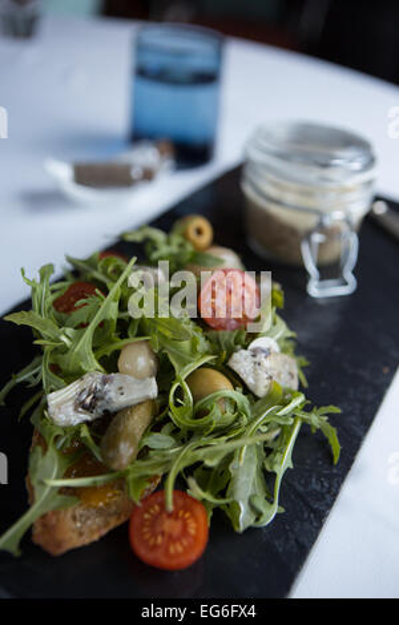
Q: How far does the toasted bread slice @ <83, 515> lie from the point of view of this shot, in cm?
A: about 42.7 cm
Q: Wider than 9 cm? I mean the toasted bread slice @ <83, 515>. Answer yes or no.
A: no
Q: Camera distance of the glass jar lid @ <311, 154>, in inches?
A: about 22.7 in
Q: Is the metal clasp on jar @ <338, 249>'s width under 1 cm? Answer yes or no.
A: no
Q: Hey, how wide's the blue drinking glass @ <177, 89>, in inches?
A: about 2.2 in
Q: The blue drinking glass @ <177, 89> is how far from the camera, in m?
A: about 0.665 m
